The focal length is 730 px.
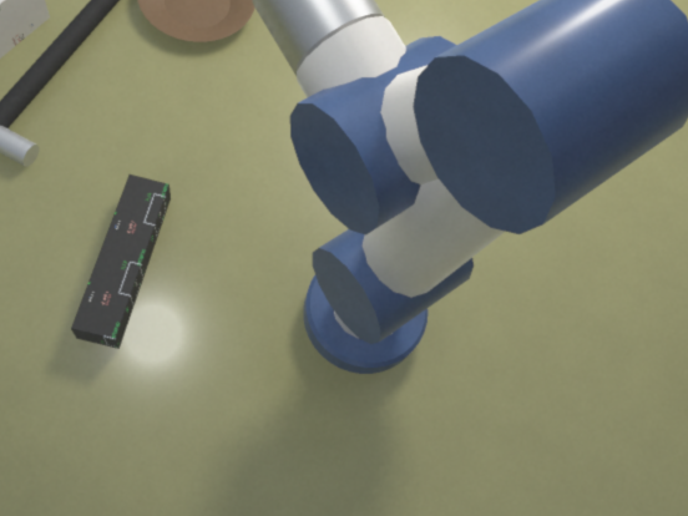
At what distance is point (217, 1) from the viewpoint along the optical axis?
36.43 inches

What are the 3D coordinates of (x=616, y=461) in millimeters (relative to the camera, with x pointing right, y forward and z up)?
(288, 782, -215)

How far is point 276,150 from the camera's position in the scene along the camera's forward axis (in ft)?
2.824

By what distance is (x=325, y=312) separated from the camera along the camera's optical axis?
2.483 feet

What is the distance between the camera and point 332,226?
835mm

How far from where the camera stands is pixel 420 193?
47.9 cm

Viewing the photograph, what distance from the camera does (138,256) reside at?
74.7 cm

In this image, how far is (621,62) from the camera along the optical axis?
34.3cm

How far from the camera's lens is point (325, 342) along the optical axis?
744 mm

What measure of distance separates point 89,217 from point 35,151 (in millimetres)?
96

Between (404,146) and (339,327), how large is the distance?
34.2 cm

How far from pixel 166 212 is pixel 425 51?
41.6 centimetres

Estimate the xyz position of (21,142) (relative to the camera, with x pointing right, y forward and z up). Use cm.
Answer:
(-34.7, 78.4, 12.4)

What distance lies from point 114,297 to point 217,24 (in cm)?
38.5

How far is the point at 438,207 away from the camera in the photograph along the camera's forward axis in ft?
1.527

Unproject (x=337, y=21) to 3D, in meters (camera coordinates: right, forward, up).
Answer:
(-0.004, 0.479, 0.155)
